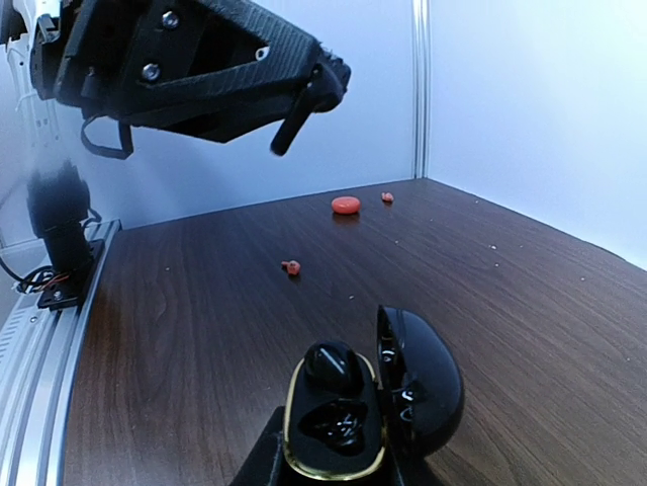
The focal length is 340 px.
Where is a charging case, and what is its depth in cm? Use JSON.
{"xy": [411, 414], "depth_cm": 6.4}
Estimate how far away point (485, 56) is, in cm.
58.8
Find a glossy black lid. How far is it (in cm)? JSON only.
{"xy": [419, 369], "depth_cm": 7.4}
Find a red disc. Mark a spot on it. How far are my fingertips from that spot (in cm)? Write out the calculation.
Where the fingertips would meet: pixel (333, 424), depth ≈ 9.2 cm
Red disc: pixel (347, 205), depth ≈ 57.8 cm
Forward = object depth − fingertip depth = 57.8 − 9.2 = 48.6 cm
Right of the fingertips ≈ 3.0 cm
Down from the fingertips ≈ -11.5 cm
Straight-line distance = √(forward² + right² + down²) = √(48.6² + 3.0² + (-11.5)²) = 50.0 cm
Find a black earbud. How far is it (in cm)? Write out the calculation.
Position in the image: (334, 370)
Edge pixels: (304, 368), (360, 368)
Size in pixels = 360 − 304 = 56 px
Real size ≈ 1.4 cm
Distance from the camera = focal length × real size / size in pixels = 340 × 1.4 / 56 = 8.5 cm
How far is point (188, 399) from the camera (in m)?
0.229
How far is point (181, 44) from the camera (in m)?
0.104
